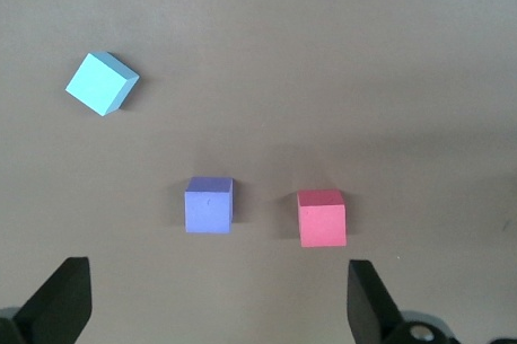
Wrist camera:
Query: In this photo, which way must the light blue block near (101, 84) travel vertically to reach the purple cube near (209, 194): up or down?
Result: down
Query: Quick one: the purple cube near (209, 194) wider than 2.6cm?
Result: Yes
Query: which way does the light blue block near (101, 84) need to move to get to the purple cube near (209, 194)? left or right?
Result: right
